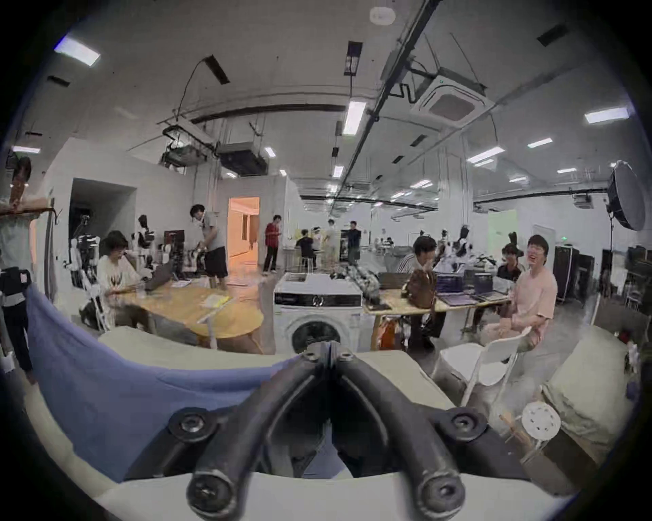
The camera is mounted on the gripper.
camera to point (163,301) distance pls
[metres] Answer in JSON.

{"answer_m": 1.05}

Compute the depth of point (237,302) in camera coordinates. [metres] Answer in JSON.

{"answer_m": 2.09}

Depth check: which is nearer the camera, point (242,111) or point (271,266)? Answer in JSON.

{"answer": "point (242,111)"}

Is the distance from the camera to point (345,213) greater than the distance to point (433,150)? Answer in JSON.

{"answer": true}

